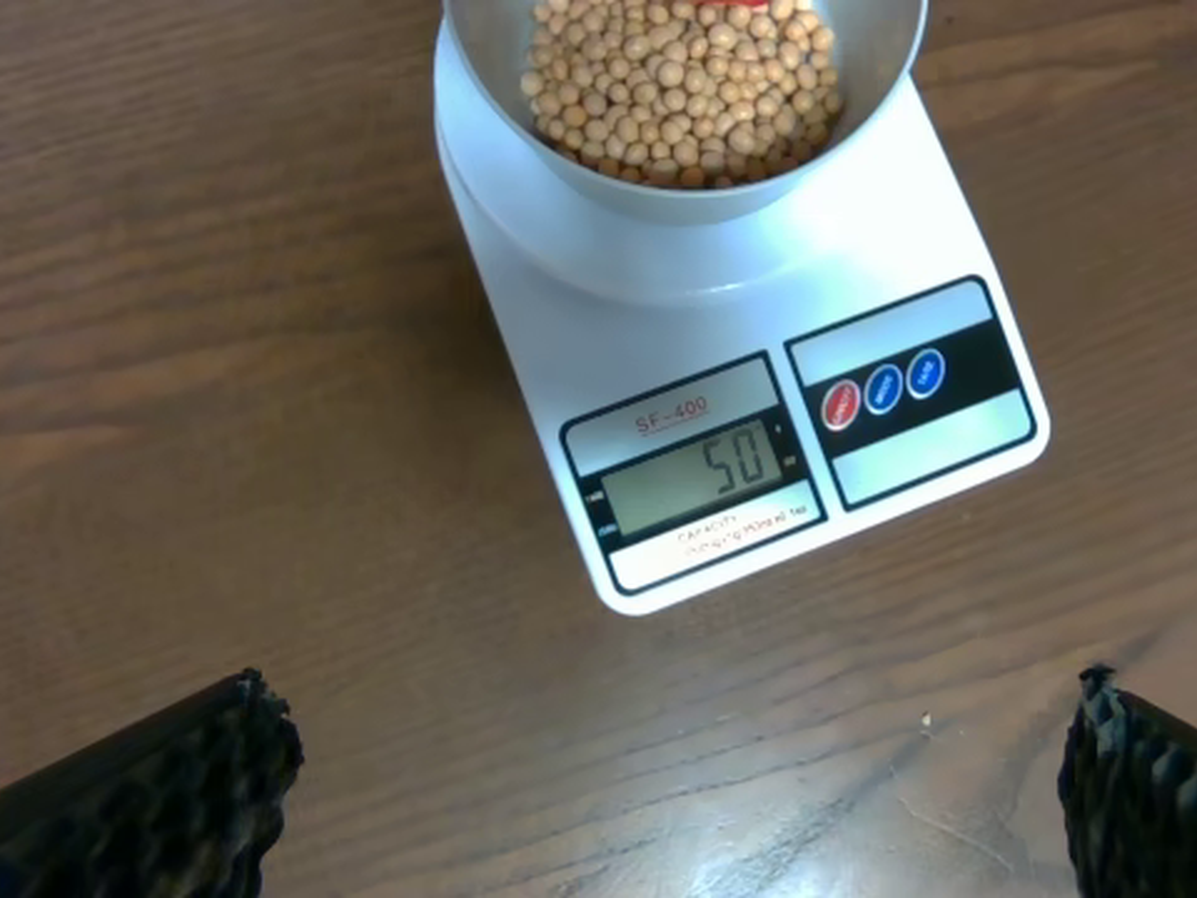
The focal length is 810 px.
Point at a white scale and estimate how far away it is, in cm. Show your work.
Pixel: (774, 372)
Edge pixels: (504, 335), (952, 173)
Size in the image = √((952 - 504)² + (335 - 173)²) = 476 px
Actual size ≈ 15.2 cm
Depth = focal length × actual size / size in the image = 810 × 15.2 / 476 = 25.9 cm
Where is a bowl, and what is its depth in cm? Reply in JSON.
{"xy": [874, 71], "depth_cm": 21.1}
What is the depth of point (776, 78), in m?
0.225
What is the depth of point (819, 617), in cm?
26.3
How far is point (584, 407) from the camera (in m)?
0.245
